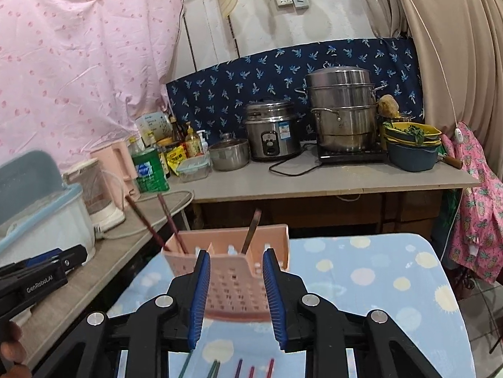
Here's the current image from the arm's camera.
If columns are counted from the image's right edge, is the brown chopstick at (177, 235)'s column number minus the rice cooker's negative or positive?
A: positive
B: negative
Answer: A: positive
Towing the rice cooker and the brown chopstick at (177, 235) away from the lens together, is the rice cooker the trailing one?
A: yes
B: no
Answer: B: no
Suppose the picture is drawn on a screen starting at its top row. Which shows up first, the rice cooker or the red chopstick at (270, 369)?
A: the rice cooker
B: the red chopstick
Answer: A: the rice cooker
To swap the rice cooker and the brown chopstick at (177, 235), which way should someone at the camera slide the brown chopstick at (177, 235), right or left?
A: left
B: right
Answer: B: right
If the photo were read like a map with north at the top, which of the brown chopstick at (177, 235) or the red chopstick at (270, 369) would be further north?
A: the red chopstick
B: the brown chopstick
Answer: B: the brown chopstick
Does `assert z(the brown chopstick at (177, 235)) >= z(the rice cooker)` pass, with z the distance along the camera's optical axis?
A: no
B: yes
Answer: A: no
